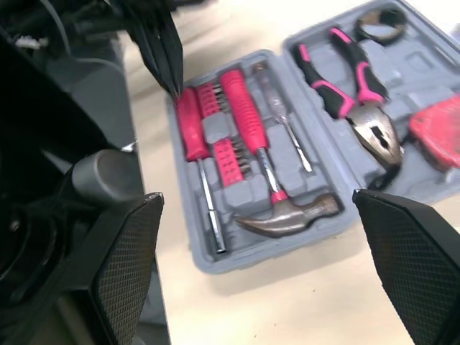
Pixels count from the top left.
Could you check which is nearer to the camera, the hammer at (290, 219) or the pink perforated handle at (248, 120)?

The hammer

will need to grip the pink perforated handle at (248, 120), how wide is it

Roughly 0.021 m

